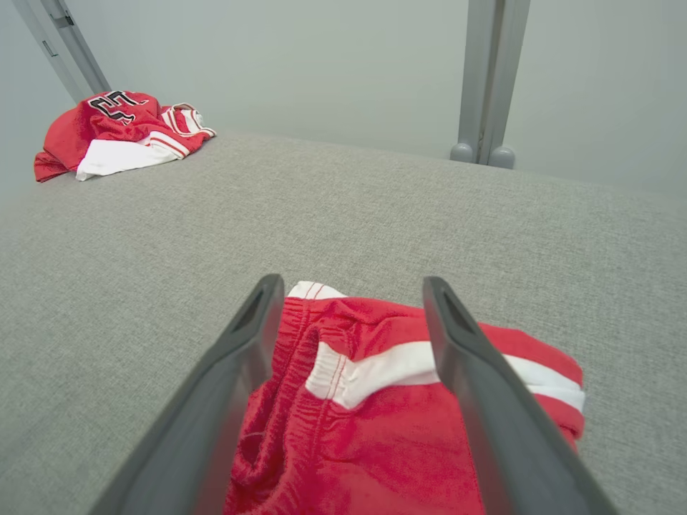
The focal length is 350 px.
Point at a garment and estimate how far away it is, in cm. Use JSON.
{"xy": [122, 133], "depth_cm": 46.9}
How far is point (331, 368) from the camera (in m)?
0.163
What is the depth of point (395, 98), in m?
0.629
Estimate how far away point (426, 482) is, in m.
0.128
